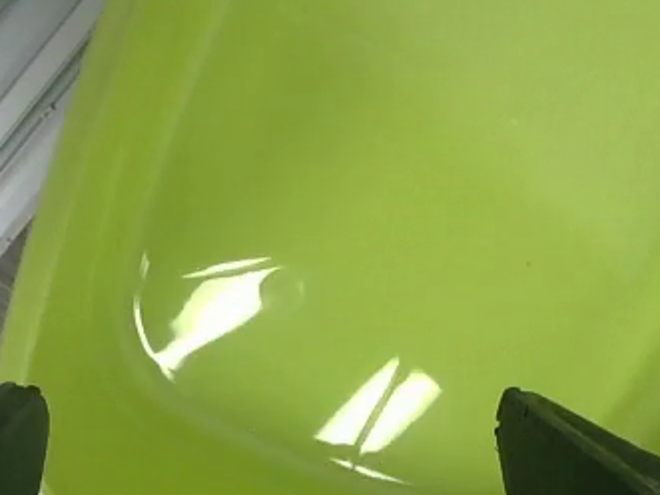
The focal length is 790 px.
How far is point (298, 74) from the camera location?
0.284 metres

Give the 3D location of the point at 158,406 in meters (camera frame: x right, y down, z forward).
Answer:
(-0.064, 0.059, 0.284)

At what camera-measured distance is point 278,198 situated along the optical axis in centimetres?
29.0

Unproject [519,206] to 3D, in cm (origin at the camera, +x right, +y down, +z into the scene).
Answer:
(7.3, -1.5, 31.0)

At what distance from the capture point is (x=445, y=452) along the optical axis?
12.66 inches

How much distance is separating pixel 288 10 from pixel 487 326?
0.468 feet

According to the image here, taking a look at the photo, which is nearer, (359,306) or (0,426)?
(0,426)

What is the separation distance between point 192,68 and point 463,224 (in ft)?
0.383

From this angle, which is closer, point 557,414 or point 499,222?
point 557,414

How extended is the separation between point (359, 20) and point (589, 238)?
4.90 inches

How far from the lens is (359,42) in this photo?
28.7 cm

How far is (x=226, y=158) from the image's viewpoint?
0.927 ft

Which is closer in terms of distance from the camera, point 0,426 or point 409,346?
point 0,426

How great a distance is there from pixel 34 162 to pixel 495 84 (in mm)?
170

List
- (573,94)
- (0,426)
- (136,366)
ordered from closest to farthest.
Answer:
(0,426), (136,366), (573,94)

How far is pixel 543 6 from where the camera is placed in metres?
0.299

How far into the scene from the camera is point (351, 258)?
300 mm

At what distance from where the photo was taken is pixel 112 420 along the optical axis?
10.25 inches

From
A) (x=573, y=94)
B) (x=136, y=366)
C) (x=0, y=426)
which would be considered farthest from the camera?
(x=573, y=94)

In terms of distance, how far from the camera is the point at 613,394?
1.077 feet

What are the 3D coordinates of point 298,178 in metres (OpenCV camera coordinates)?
(-0.012, -0.025, 0.290)

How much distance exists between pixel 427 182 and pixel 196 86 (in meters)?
0.092

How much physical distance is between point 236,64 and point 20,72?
7.4 centimetres
